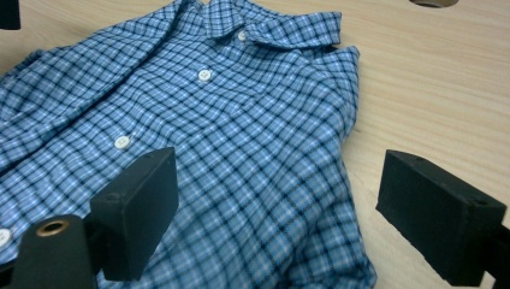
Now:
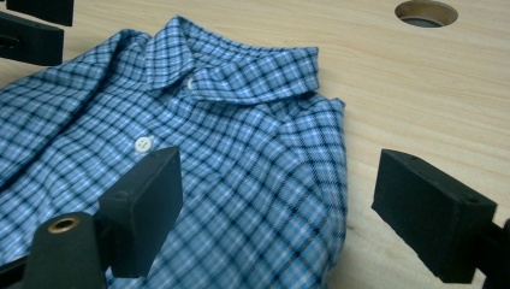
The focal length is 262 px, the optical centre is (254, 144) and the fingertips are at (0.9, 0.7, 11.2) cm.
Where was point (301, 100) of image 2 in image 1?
[326, 52]
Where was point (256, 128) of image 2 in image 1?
[293, 64]
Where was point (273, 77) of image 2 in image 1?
[306, 31]
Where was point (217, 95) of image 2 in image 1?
[264, 40]
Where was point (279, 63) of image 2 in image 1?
[311, 20]
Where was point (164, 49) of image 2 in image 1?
[217, 12]
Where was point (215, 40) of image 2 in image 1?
[257, 8]
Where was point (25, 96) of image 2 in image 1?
[113, 39]
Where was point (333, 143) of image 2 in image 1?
[350, 71]
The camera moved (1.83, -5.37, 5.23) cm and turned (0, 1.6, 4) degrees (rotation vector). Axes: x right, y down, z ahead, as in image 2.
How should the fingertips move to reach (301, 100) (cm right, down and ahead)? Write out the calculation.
In image 1: (326, 52)
Lens distortion: small
Corrected for the turn = (326, 52) rotated by (0, -1.6, -4) degrees = (312, 48)
Disparity in y = 48 - 100 = -52 px
Pixels from centre = 48 - 144 = -96 px
Depth = (focal length * move down - pixels from centre * move ahead) / disparity = (262 * (-5.37) - (-96) * 5.23) / (-52) = (-1406.94 - (-502.08)) / (-52) = -904.86 / (-52) = 17.4 cm
Right of the camera = (x - centre x) * depth / focal length = (301 - 254) * 17.4 / 262 = 3.1 cm
Down from the camera = (y - centre y) * depth / focal length = (100 - 144) * 17.4 / 262 = -2.9 cm
Offset = (right, down, depth) - fingertips = (3.1, -2.9, 17.4) - (0.9, 0.7, 11.2) = (2.2, -3.6, 6.2) cm
Between the fingers? no
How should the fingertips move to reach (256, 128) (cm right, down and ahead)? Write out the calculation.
In image 1: (293, 64)
Lens distortion: small
Corrected for the turn = (293, 64) rotated by (0, -1.6, -4) degrees = (280, 62)
Disparity in y = 62 - 128 = -66 px
Pixels from centre = 62 - 144 = -82 px
Depth = (focal length * move down - pixels from centre * move ahead) / disparity = (262 * (-5.37) - (-82) * 5.23) / (-66) = (-1406.94 - (-428.86)) / (-66) = -978.08 / (-66) = 14.8 cm
Right of the camera = (x - centre x) * depth / focal length = (256 - 254) * 14.8 / 262 = 0.1 cm
Down from the camera = (y - centre y) * depth / focal length = (128 - 144) * 14.8 / 262 = -0.9 cm
Offset = (right, down, depth) - fingertips = (0.1, -0.9, 14.8) - (0.9, 0.7, 11.2) = (-0.8, -1.6, 3.6) cm
Between the fingers? no
